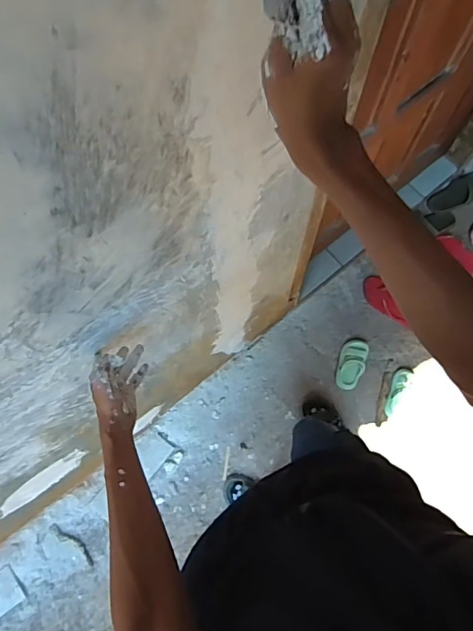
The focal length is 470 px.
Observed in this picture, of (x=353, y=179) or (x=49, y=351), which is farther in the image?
(x=49, y=351)

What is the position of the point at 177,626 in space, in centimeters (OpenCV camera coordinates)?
(-5.5, 29.2, 44.1)

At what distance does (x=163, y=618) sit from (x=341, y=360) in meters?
1.21

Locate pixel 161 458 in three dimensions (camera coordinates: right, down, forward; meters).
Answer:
(-0.244, 0.465, 1.522)

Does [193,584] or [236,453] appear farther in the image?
[236,453]

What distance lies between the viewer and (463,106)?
4.677 feet

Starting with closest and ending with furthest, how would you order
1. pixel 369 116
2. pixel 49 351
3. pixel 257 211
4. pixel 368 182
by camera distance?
pixel 368 182, pixel 49 351, pixel 257 211, pixel 369 116

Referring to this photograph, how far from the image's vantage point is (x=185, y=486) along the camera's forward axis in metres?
1.52

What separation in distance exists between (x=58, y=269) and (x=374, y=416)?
1.30 m

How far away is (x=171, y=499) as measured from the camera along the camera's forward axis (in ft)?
4.95

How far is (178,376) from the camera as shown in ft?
4.05

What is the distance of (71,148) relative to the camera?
0.38 m

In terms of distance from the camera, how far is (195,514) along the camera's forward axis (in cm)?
149.9

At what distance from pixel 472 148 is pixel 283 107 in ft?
5.11

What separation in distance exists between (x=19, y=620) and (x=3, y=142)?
1.60 metres

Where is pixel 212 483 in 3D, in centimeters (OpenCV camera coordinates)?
(-7.8, 54.6, 152.0)

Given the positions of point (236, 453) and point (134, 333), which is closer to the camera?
point (134, 333)

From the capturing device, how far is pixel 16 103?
0.32 meters

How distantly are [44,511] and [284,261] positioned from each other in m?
1.10

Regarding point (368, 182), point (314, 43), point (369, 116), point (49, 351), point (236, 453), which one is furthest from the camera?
point (236, 453)

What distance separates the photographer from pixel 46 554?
1.45 metres

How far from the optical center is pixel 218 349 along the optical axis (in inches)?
49.74

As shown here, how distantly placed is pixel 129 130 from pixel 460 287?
0.31 meters
